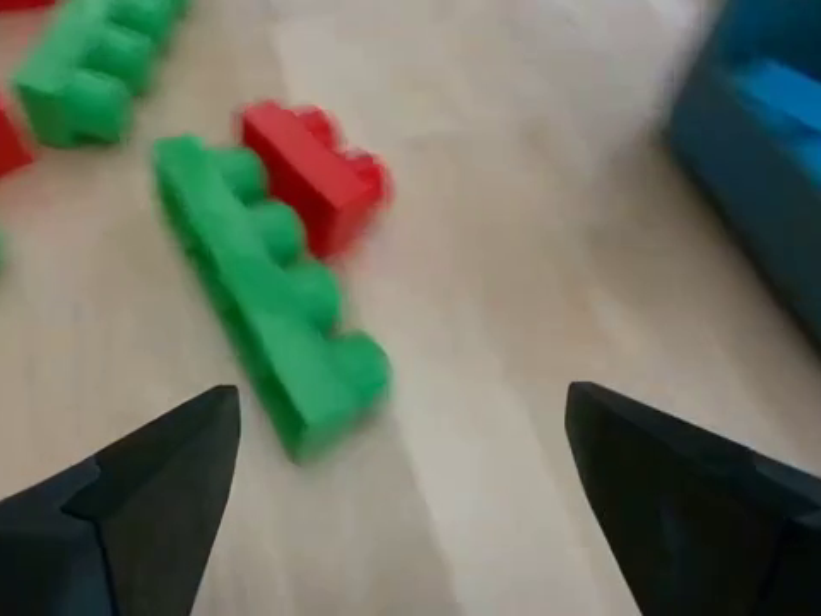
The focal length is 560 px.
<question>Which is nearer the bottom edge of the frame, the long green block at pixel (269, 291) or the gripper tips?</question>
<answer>the gripper tips</answer>
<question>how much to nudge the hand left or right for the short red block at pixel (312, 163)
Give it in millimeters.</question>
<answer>left 25 millimetres</answer>
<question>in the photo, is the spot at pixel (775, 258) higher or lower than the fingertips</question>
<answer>higher</answer>
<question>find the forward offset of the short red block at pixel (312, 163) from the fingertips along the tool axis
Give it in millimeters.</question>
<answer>125 millimetres</answer>
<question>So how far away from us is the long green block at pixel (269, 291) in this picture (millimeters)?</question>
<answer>186 millimetres</answer>
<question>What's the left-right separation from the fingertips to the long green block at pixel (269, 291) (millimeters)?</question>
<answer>left 37 millimetres</answer>
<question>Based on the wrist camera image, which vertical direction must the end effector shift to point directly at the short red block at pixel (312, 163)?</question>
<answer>up</answer>
